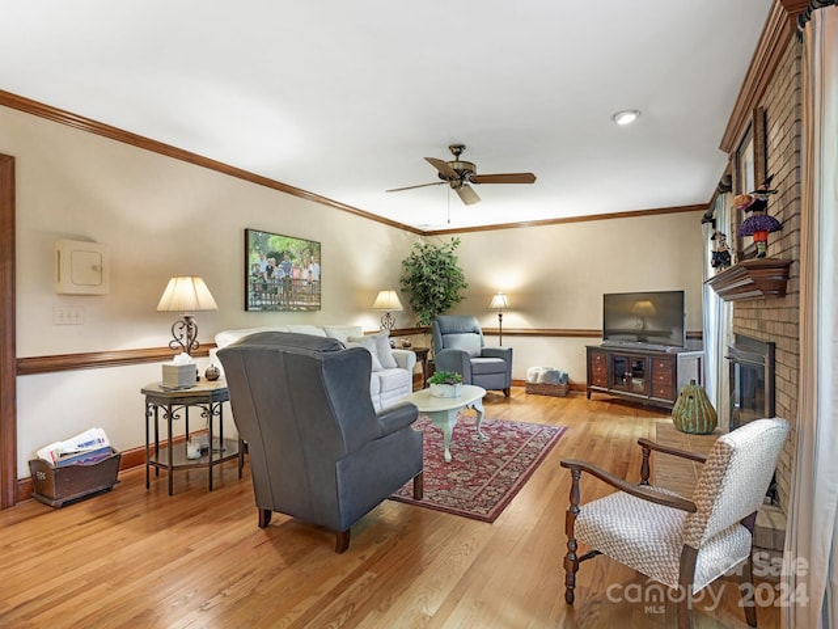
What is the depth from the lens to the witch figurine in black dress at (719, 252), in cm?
340.9
